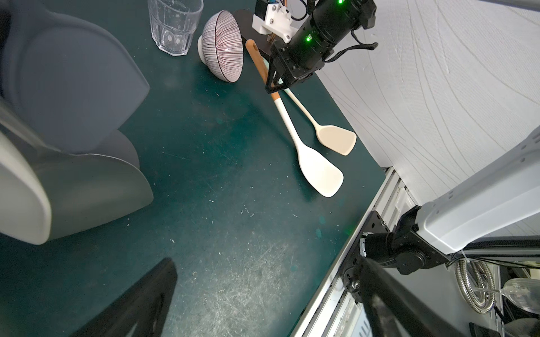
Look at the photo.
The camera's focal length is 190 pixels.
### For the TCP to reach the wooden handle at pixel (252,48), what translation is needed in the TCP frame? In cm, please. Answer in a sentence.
It's 2.8 centimetres to the left, 10.8 centimetres up and 35.6 centimetres forward.

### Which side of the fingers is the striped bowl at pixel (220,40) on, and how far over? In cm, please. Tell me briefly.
Maybe 8.2 centimetres to the left.

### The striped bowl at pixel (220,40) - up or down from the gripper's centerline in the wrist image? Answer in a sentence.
Go up.

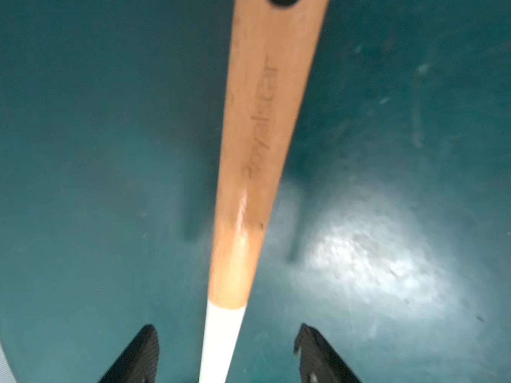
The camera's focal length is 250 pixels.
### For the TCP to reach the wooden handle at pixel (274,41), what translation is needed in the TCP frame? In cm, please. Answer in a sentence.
It's 1.0 centimetres to the right, 9.2 centimetres up and 0.5 centimetres forward.

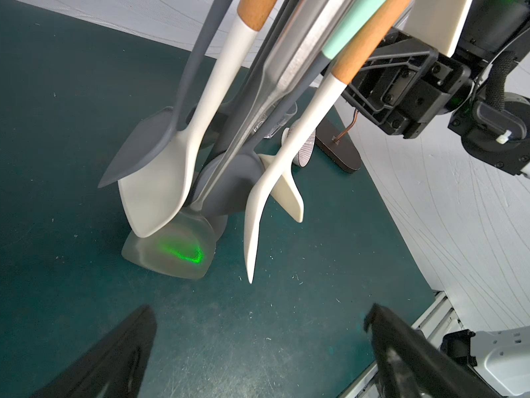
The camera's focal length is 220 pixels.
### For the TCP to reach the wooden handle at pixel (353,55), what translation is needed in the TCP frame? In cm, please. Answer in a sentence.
It's 4.6 centimetres to the right, 9.5 centimetres up and 6.8 centimetres forward.

